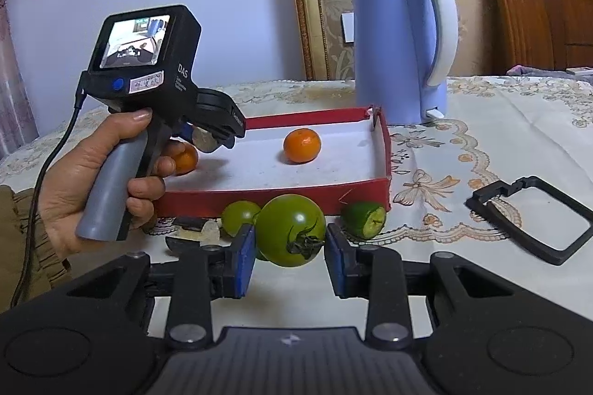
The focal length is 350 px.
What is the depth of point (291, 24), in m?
1.075
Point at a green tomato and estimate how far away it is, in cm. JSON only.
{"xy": [289, 225], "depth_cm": 13.2}
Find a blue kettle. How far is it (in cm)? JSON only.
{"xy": [404, 37], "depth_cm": 43.9}
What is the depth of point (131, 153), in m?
0.236
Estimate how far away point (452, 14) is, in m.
0.372
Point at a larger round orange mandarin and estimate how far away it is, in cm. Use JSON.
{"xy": [302, 144], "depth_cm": 40.2}
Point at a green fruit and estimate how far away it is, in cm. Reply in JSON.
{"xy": [363, 219], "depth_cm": 26.4}
